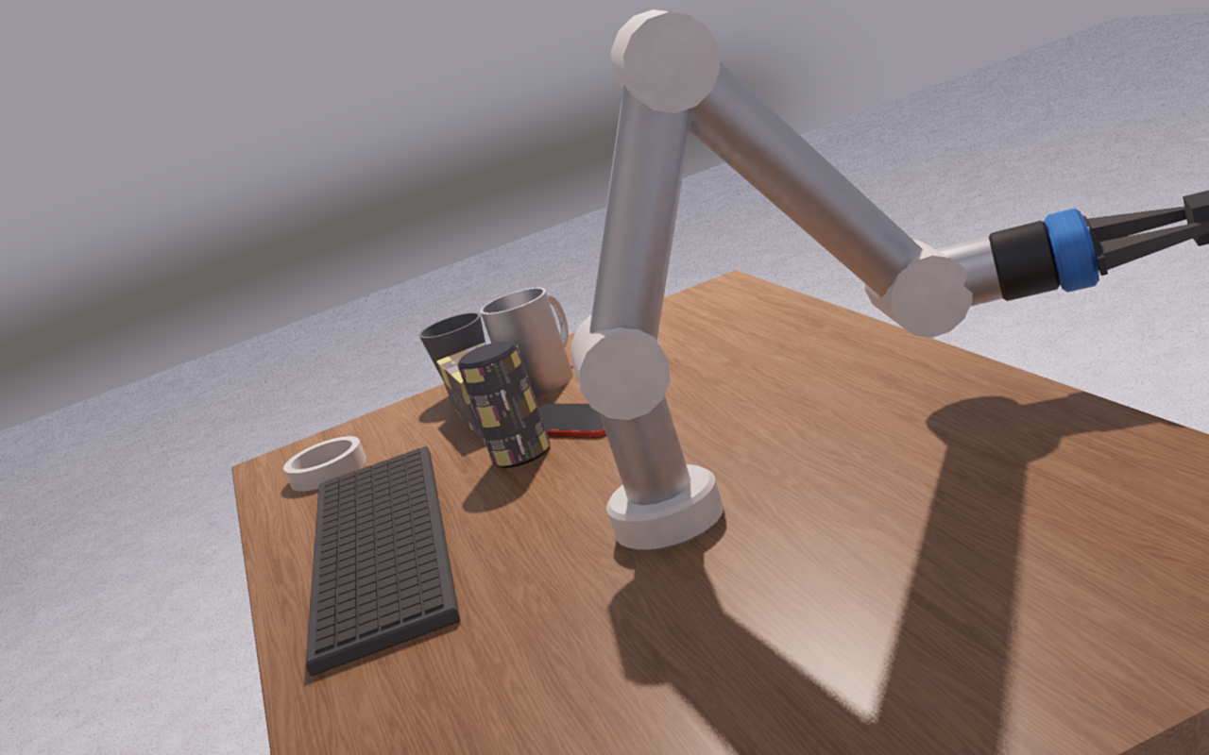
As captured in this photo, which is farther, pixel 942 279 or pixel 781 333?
pixel 781 333

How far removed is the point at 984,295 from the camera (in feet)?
3.758

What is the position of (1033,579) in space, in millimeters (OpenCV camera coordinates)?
(291, 137, 881)

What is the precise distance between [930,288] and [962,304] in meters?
0.034

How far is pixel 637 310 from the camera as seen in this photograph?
1.044 m

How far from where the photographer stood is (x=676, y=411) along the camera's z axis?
4.540 ft

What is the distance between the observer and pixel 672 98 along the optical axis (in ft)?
3.237

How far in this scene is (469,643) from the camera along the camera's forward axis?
103.9 centimetres

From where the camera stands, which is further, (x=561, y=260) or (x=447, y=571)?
(x=561, y=260)

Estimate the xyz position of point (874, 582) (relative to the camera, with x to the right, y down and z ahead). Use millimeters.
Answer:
(195, 148, 940)

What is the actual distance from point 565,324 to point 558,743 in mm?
839

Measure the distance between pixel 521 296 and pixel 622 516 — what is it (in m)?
0.581

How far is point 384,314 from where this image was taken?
549.5 cm

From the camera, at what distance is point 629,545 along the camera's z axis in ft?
3.613

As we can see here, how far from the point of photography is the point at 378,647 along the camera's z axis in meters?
1.070

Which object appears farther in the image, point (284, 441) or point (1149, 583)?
point (284, 441)

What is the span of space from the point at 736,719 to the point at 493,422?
58.5 centimetres
